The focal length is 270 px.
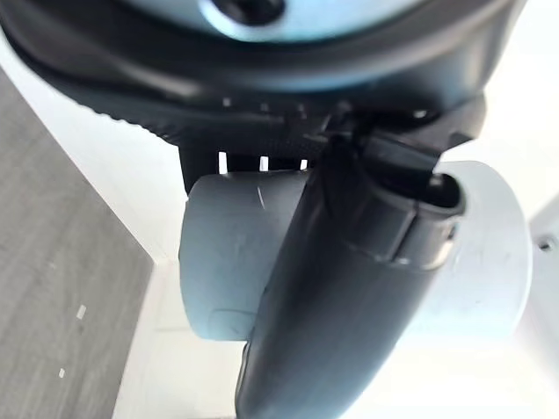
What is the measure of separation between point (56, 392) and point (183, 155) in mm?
1261

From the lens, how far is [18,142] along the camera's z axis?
899 millimetres

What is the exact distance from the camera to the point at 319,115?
5.6 cm

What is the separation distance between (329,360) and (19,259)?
1152mm

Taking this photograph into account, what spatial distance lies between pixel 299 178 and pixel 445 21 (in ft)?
0.254

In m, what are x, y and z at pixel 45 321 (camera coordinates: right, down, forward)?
(-0.792, 0.379, 0.925)

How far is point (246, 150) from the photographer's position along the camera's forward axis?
0.268 ft

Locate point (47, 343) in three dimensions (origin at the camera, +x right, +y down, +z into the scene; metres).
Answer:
(-0.784, 0.452, 0.918)

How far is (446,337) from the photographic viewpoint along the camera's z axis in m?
0.097

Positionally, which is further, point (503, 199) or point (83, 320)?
point (83, 320)

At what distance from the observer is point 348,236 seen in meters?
0.062

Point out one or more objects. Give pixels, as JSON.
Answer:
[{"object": "mug", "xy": [221, 252]}]

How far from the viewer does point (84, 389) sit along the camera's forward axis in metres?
1.043

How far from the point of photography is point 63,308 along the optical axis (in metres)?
1.003

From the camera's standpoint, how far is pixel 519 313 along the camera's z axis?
0.093 m

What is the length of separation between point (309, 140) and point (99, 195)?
144.6 cm

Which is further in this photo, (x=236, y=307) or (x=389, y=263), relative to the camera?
(x=236, y=307)

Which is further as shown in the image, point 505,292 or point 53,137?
point 53,137
